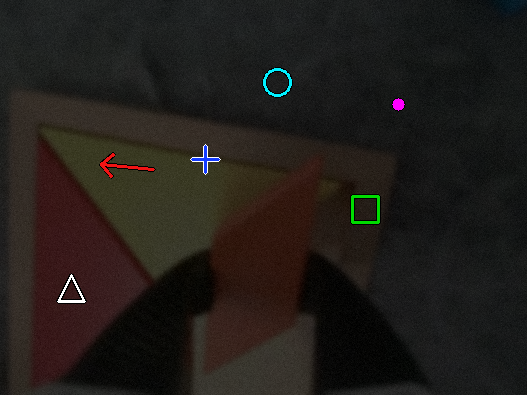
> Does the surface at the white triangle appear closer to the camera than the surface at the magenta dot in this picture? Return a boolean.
false
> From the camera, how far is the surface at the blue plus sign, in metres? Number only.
0.13
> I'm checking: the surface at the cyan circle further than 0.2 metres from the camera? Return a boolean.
false
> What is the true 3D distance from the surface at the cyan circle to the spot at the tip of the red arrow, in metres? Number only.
0.06
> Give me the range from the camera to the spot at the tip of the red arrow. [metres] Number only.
0.14
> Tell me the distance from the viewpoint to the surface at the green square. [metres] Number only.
0.12
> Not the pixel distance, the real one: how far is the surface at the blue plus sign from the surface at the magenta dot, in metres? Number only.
0.06
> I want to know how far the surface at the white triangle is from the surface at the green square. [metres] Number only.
0.11
